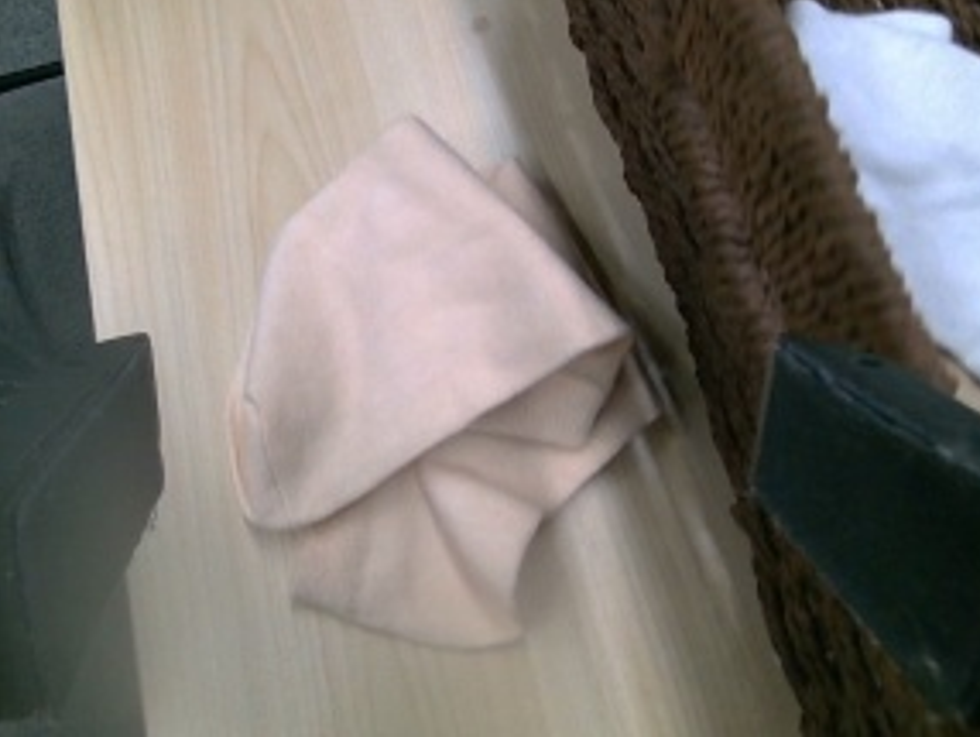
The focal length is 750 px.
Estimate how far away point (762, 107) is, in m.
0.12
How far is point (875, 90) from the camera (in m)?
0.20
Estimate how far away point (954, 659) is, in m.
0.07
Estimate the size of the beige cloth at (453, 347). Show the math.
True size ≈ 13.6 cm
Edges: (296, 599), (545, 201)
Size in pixels = sqrt((545 - 296)^2 + (599 - 201)^2) = 469 px
